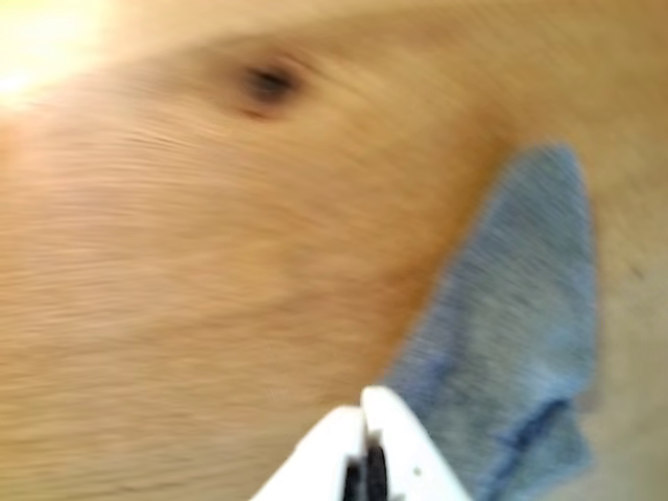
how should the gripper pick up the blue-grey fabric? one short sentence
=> Pinch a raised fold or edge of the fabric and lift it gently.
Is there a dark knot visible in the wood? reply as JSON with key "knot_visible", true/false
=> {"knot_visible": true}
What depth would a depth sensor at the camera report for the dark knot at (270, 80), in centimetres? Roughly is fine. Leave out the unit.
=> 15
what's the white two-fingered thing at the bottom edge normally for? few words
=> gripping and picking up objects
Checking: how far is point (626, 201) from my camera right now, in centimetres? Roughly is fine. Leave out the unit.
=> 18
Which is the closer of the two, point (114, 357) or point (547, 192)?
=> point (114, 357)
Range to the table at (210, 313), in centimetres? Roughly is fine. Leave out the unit.
=> 14
